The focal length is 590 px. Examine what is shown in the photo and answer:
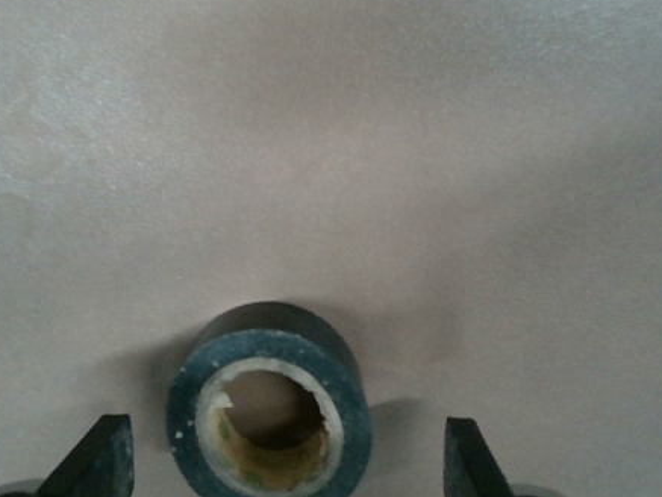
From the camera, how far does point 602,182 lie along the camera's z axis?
0.147 metres

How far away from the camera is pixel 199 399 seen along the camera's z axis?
0.139 meters

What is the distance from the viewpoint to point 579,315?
156 millimetres

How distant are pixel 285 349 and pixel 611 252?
0.285 feet

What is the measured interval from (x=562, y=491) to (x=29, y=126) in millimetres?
173

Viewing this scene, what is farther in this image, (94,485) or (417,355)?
(417,355)

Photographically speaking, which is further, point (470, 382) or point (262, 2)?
point (470, 382)

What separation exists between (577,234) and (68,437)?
0.145 meters

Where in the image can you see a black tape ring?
(271, 409)

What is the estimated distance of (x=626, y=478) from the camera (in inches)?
6.65

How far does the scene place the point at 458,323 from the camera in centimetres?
15.5

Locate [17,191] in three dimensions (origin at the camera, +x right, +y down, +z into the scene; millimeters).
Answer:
(-76, -14, 141)

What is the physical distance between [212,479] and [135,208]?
0.069 metres

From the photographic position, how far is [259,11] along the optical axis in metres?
0.133

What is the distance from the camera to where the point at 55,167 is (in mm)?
140

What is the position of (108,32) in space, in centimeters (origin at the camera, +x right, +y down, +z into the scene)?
(-5.1, -5.0, 13.3)

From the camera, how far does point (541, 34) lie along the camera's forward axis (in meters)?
0.137
